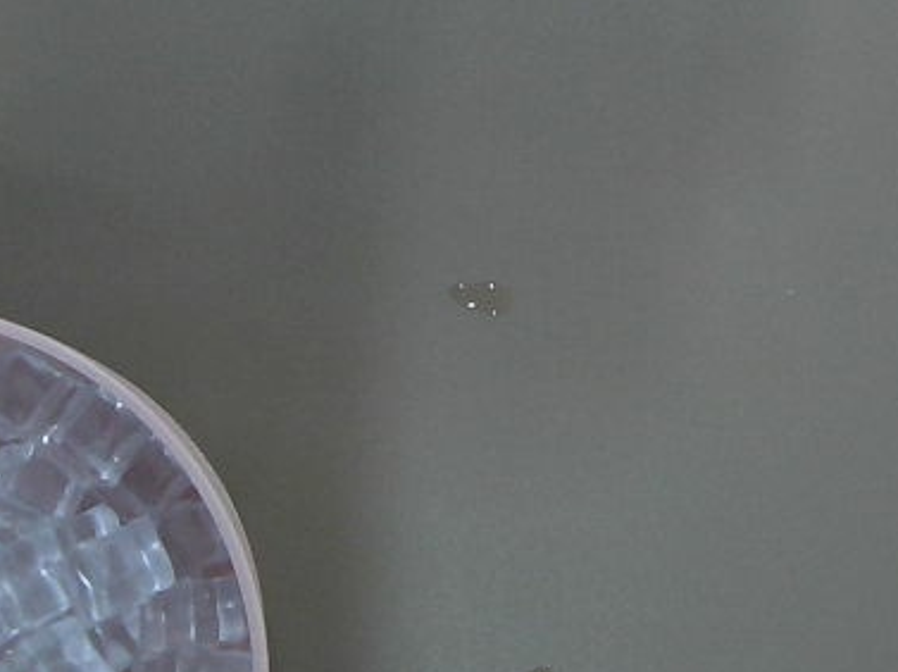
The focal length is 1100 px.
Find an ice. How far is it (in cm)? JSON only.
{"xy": [125, 565], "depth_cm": 32.1}
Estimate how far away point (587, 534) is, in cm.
38.4
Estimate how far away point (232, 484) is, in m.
0.380
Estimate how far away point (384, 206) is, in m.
0.386
